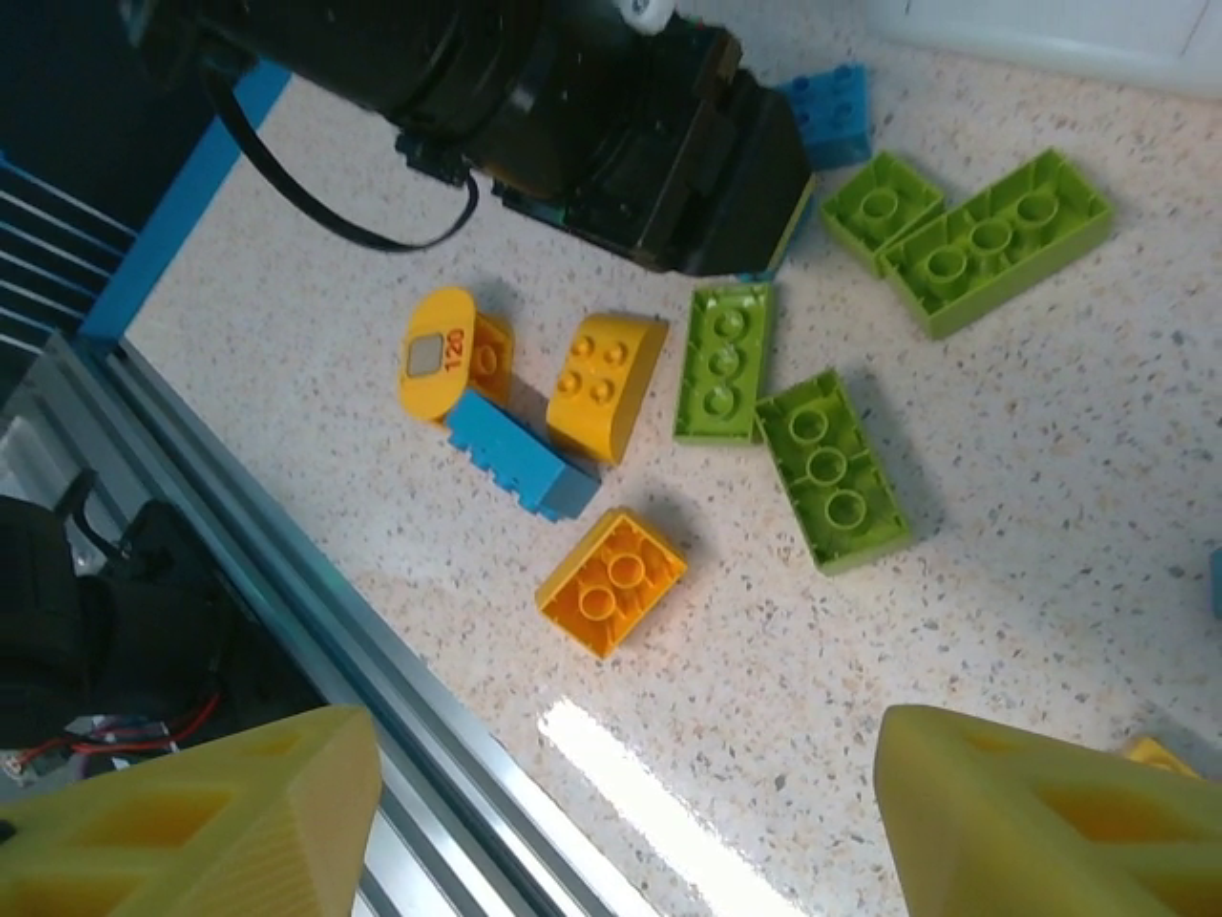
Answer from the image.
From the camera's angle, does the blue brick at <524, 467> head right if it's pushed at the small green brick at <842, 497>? yes
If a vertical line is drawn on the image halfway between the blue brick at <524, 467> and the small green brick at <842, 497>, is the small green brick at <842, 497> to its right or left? right
